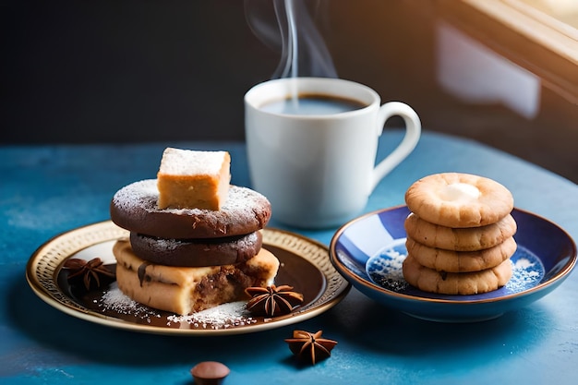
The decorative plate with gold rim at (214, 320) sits seventy centimetres from the camera.
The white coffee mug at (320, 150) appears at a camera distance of eighty-four centimetres.
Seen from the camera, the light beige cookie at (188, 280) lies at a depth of seventy centimetres.
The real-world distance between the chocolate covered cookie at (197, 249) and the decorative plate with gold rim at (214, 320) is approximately four centimetres.
